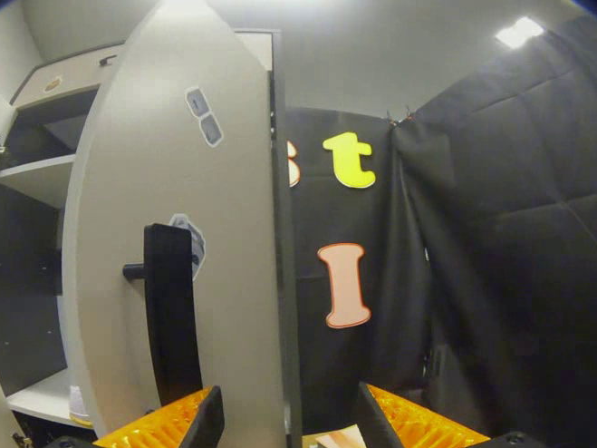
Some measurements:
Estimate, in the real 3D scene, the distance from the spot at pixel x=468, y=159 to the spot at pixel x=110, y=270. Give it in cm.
96.8 cm
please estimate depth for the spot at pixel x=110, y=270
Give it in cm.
14.2 cm
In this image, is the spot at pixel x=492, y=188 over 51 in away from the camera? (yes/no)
no
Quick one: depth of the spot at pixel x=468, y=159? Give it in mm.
797 mm
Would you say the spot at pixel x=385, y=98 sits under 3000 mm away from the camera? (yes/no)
yes
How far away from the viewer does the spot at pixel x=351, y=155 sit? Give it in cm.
116.7 cm
